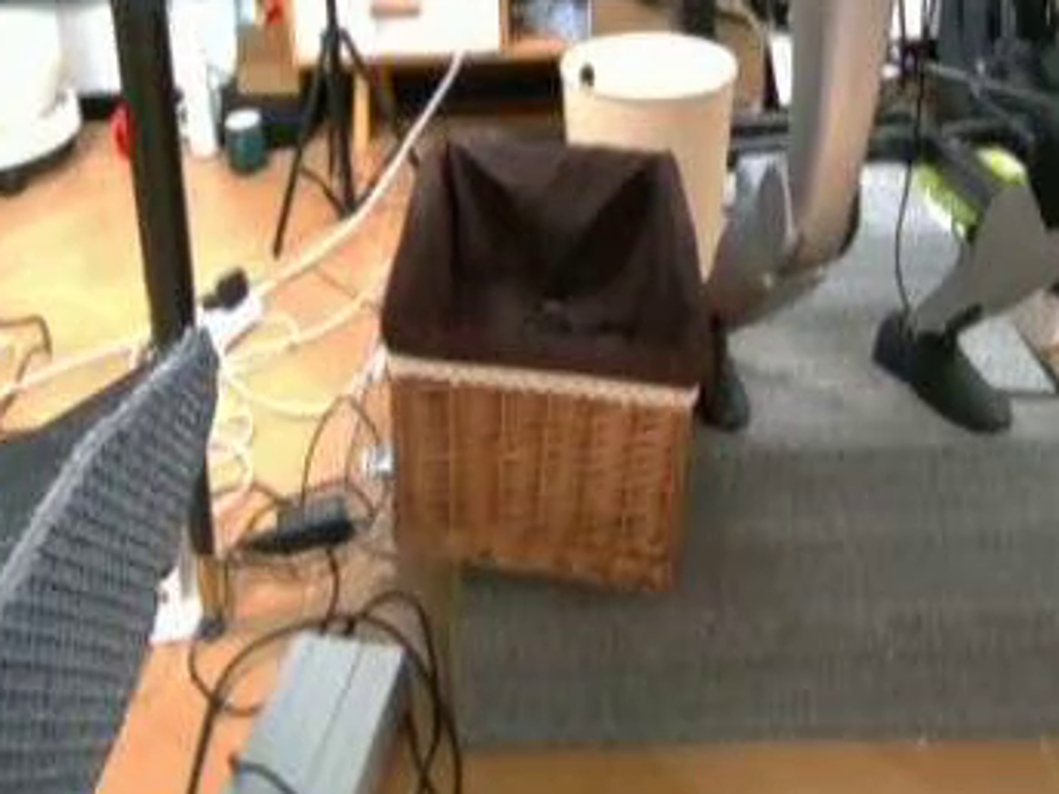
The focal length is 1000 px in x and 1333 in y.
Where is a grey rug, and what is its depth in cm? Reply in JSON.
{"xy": [900, 573], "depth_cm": 106.7}
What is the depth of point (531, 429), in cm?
100.0
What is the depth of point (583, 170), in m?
1.319
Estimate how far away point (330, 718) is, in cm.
104.2
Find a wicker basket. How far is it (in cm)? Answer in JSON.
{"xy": [531, 469], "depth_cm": 101.7}
